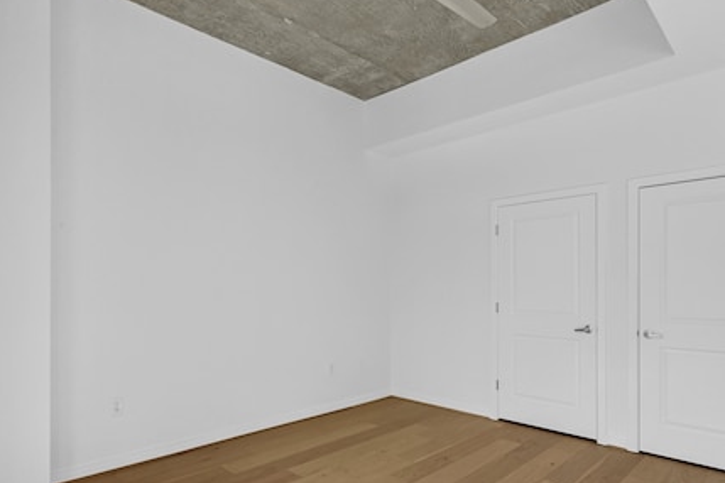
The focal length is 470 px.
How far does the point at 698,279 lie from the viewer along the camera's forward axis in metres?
3.41

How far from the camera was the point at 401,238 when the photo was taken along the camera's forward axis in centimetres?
538

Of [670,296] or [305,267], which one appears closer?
[670,296]

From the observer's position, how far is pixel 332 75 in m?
4.61

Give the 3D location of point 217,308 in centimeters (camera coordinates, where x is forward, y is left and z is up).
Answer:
(375, 118, -55)

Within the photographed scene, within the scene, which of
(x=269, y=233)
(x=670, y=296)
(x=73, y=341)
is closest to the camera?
(x=73, y=341)

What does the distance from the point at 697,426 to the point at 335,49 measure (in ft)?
13.0

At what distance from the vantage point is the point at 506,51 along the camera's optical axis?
397 cm

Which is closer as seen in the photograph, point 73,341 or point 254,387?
point 73,341

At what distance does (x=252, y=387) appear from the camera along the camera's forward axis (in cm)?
392

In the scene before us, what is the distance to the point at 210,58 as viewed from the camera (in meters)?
3.88

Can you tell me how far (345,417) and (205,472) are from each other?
162 centimetres

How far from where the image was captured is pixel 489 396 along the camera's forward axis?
446 centimetres

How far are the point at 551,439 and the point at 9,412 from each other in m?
3.78

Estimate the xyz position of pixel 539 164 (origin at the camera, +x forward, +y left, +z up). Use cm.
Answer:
(429, -155, 66)

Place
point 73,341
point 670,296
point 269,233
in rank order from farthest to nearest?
point 269,233 > point 670,296 > point 73,341

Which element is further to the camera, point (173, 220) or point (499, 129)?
point (499, 129)

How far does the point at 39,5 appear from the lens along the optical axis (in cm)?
273

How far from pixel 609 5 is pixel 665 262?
184 cm

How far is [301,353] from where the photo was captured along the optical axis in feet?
14.4

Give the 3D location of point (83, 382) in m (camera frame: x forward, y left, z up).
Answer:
(2.99, 1.85, -0.94)

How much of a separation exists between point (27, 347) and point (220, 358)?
146cm

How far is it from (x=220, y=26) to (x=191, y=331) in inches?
93.0
